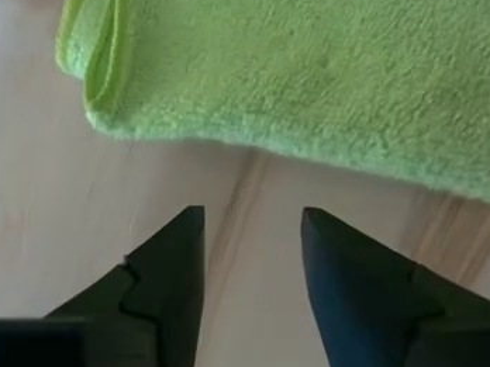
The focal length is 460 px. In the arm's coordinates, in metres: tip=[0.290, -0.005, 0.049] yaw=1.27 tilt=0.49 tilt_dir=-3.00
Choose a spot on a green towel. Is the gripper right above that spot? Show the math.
Green towel: pixel (310, 23)
Going straight down, the gripper lands at: (274, 213)
Error right in the image ≈ 0.014 m
Error up in the image ≈ 0.061 m
Image right, in the arm's axes = (cos(yaw), sin(yaw)) = (cos(1.27), sin(1.27)) = (0.296, 0.955)
Image up, in the arm's axes = (-sin(yaw), cos(yaw)) = (-0.955, 0.296)
Move = error right · image right + error up · image up = 0.014 · (0.296, 0.955) + 0.061 · (-0.955, 0.296) = (-0.054, 0.031) m
New position = tip + move = (0.290, -0.005) + (-0.054, 0.031) = (0.236, 0.026) m
Distance to move = √((-0.054)² + 0.031²) = 0.062 m
Lined up (within 0.02 m)? 0.062 ≥ 0.02, so no
